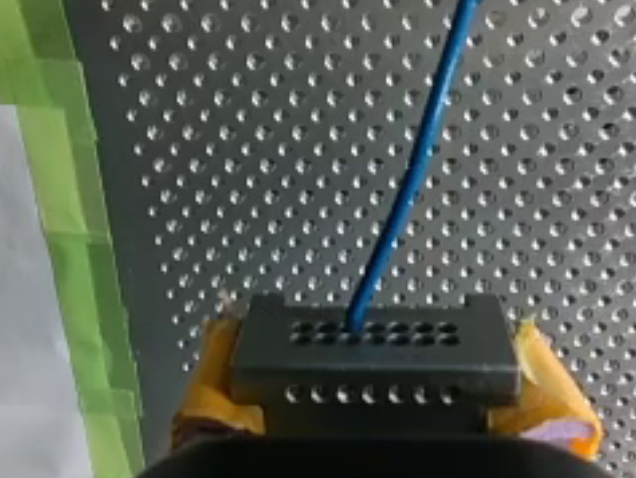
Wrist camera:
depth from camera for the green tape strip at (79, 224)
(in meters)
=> 0.484 meters
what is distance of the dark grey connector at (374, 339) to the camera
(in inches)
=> 4.9 inches
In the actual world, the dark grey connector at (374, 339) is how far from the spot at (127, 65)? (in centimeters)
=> 33.6 centimeters
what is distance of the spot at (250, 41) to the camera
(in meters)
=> 0.408 meters
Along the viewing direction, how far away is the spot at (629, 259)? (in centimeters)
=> 45.1 centimeters
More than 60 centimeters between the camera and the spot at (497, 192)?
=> No
